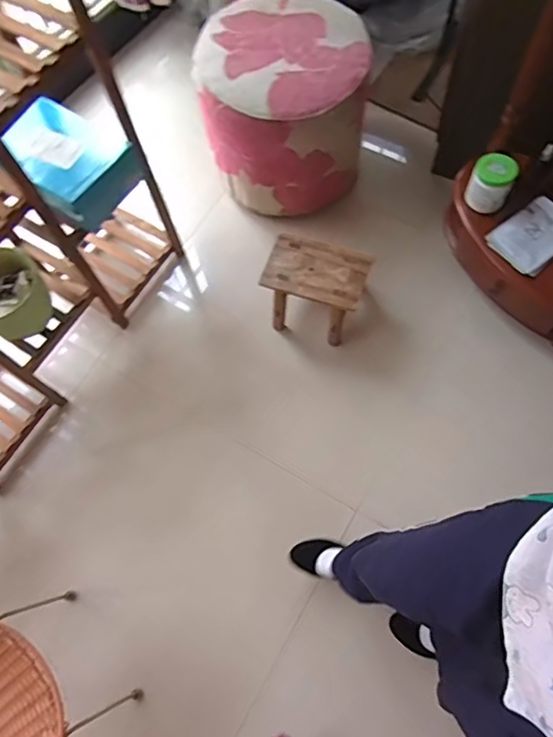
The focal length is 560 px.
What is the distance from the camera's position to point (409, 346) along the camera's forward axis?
149.3 cm

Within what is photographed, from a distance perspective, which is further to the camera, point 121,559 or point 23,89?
point 121,559

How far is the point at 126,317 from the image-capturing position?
5.007ft

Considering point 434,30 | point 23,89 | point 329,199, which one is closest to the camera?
point 23,89

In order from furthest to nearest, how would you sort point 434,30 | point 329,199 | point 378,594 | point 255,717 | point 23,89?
1. point 434,30
2. point 329,199
3. point 255,717
4. point 23,89
5. point 378,594

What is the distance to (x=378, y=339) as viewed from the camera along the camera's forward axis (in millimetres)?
1503

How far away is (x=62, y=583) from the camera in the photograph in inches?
50.58

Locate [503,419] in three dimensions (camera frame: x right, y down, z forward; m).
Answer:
(0.579, 0.131, 1.411)

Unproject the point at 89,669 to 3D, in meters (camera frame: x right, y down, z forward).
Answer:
(-0.409, 0.657, 1.228)

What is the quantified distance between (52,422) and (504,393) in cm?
116.2

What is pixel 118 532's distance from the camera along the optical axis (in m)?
1.384

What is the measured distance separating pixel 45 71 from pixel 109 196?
26.3 cm

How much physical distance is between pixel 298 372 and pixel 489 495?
0.568 meters

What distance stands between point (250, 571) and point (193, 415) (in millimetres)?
434

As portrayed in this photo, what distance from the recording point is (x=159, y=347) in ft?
4.897

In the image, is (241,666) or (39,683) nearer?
(39,683)

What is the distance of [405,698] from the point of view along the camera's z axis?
1367mm

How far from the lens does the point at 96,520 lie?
1.376 m

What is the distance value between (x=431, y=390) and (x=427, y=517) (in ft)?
1.059

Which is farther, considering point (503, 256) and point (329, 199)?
point (329, 199)

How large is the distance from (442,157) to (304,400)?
839 mm

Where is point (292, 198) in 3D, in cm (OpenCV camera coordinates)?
(4.5, -46.3, 152.4)

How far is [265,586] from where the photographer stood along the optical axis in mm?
1454
